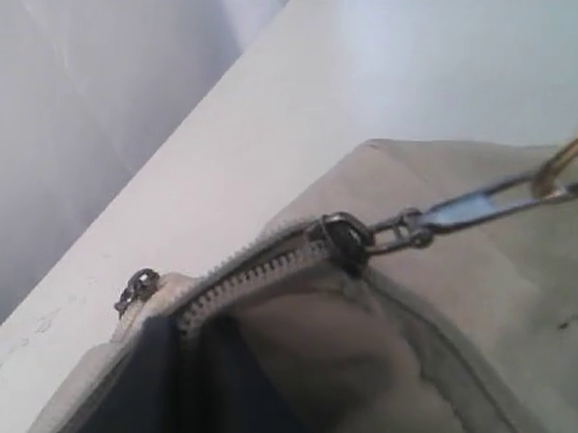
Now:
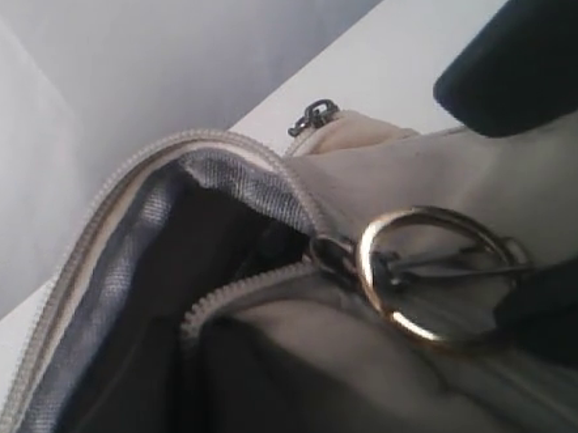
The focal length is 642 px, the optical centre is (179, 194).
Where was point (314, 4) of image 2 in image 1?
[106, 145]
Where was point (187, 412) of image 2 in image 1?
on the gripper
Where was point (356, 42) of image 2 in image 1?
[152, 173]
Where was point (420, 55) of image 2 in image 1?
[207, 177]
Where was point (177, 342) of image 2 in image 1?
on the gripper
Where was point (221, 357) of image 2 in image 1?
on the gripper
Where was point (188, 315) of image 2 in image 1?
on the gripper
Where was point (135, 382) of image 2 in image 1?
on the gripper
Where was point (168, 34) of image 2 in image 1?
out of view
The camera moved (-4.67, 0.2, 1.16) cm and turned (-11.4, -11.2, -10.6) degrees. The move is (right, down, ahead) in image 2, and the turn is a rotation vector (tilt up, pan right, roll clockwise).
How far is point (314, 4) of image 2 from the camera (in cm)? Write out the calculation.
Match in image 1: (106, 145)
Lens distortion: small
Corrected for the turn = (106, 145) rotated by (11.4, 11.2, 10.6) degrees = (254, 12)
Parallax in x = 254 − 314 = -60 px
Pixels from centre = 254 − 179 = 75 px
Depth = (focal length × move right − pixels from centre × move ahead) / parallax = (642 × (-4.67) − 75 × 1.16) / (-60) = (-2998.14 − 87) / (-60) = -3085.14 / (-60) = 51.4 cm
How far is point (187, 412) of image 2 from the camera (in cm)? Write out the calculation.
Match in image 1: it moves with the camera, so can't triangulate
Depth ≈ 10.3 cm
